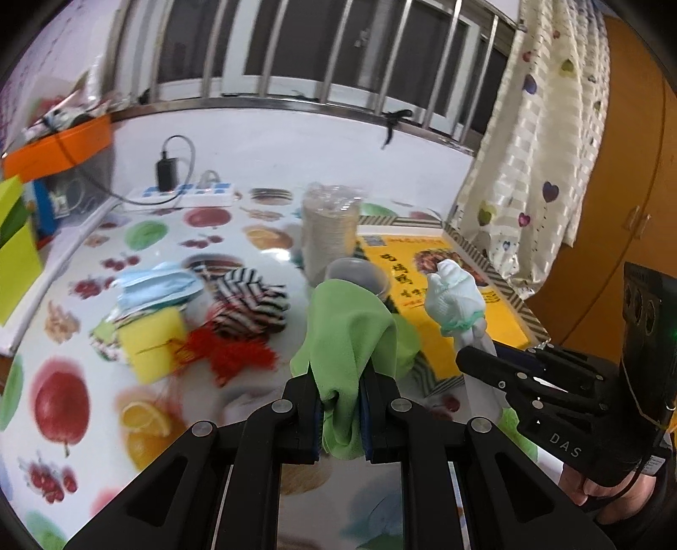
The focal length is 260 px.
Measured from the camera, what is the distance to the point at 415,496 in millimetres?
43

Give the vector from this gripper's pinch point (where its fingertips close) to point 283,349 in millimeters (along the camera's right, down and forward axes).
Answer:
(-54, 27, 124)

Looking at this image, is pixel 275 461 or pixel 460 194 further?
pixel 460 194

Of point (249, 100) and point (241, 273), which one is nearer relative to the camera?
point (241, 273)

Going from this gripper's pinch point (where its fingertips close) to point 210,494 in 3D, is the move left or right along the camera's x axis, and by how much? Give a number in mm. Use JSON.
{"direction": "left", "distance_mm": 33}

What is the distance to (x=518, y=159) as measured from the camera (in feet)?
1.762

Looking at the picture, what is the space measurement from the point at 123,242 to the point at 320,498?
0.449 meters

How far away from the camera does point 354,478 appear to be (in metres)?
0.168

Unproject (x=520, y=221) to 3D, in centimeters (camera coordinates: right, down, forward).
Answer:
(60.3, -21.7, 68.7)

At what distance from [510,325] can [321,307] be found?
1.171ft

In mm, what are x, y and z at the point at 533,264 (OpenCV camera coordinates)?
(627, -75, 663)

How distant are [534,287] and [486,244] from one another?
0.224 m

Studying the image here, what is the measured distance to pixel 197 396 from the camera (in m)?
0.193

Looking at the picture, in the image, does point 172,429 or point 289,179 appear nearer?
point 172,429

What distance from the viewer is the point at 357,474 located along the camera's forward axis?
17.1 centimetres

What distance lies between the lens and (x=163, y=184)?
419 millimetres

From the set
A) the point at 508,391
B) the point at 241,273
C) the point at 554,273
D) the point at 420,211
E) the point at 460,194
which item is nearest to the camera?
the point at 508,391

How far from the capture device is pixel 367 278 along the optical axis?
0.277 metres

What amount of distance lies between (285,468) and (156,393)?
5.22 inches

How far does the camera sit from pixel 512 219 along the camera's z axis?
678 mm

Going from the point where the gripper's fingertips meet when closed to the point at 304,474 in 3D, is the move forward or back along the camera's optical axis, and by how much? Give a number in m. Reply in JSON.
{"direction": "forward", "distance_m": 0.034}

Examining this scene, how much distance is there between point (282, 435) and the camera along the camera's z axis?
70mm

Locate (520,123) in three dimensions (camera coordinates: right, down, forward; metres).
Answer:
(0.498, -0.448, 0.472)

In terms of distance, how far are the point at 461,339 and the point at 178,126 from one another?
2.179 feet

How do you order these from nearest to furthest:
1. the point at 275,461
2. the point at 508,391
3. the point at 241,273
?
the point at 275,461 → the point at 508,391 → the point at 241,273

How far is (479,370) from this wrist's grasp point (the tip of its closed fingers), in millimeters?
92

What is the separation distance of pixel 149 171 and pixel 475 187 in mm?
914
